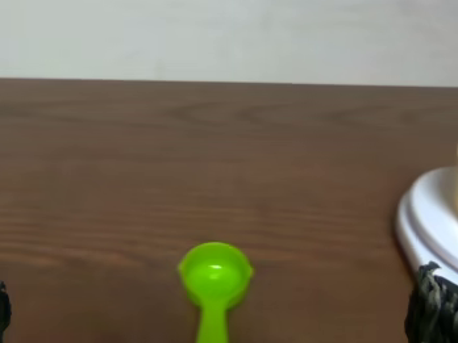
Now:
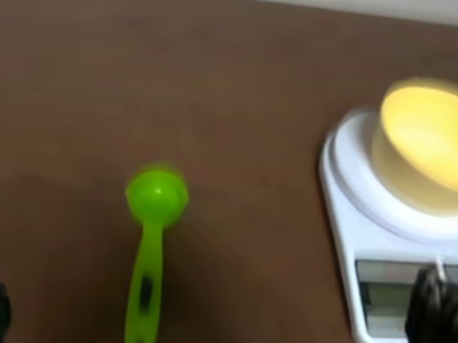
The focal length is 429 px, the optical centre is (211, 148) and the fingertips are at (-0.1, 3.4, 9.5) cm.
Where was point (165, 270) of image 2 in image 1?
out of view
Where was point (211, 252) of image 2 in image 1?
[285, 334]
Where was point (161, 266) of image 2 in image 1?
out of view
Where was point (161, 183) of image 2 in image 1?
[218, 259]
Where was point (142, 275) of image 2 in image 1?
out of view
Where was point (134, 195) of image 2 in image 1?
[189, 272]
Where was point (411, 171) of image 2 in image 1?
out of view
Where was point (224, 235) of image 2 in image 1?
[298, 314]
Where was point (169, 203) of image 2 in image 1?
[229, 279]
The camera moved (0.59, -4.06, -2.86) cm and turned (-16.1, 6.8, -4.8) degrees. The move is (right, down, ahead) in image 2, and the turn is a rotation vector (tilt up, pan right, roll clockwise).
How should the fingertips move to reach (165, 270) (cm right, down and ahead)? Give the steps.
In image 1: out of view, so can't triangulate
Depth by eye ≈ 31.7 cm
Right of the camera = (x − centre x) × depth / focal length = (165 − 211) × 31.7 / 429 = -3.4 cm
Down from the camera = (y − centre y) × depth / focal length = (270 − 148) × 31.7 / 429 = 9.0 cm
Offset = (right, down, depth) − fingertips = (-3.4, 9.0, 31.7) − (-0.1, 3.4, 9.5) = (-3.3, 5.6, 22.2) cm
Between the fingers? no
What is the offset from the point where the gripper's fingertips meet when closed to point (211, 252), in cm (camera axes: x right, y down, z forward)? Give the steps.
In image 1: (285, 334)
Lens distortion: small
With the camera's turn undone = (285, 334) rotated by (16.1, -6.8, 4.8) degrees = (220, 205)
Shift in y = 205 − 252 = -47 px
Pixels from centre = 205 − 148 = 57 px
Depth = (focal length × move down − pixels from centre × move ahead) / shift = (429 × (-4.06) − 57 × (-2.86)) / (-47) = (-1741.74 − (-163.02)) / (-47) = -1578.72 / (-47) = 33.6 cm
Right of the camera = (x − centre x) × depth / focal length = (211 − 211) × 33.6 / 429 = 0.0 cm
Down from the camera = (y − centre y) × depth / focal length = (252 − 148) × 33.6 / 429 = 8.1 cm
Offset = (right, down, depth) − fingertips = (0.0, 8.1, 33.6) − (-0.1, 3.4, 9.5) = (0.1, 4.7, 24.1) cm
Between the fingers? no
